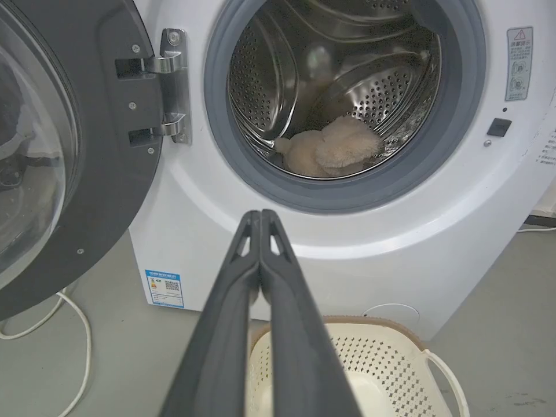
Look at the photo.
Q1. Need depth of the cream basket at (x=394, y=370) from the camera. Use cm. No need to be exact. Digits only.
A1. 51

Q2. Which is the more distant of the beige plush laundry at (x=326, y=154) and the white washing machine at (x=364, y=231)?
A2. beige plush laundry

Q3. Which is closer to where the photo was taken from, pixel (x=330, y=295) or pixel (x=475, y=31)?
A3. pixel (x=475, y=31)

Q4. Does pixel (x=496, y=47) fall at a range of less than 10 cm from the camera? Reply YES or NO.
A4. NO.

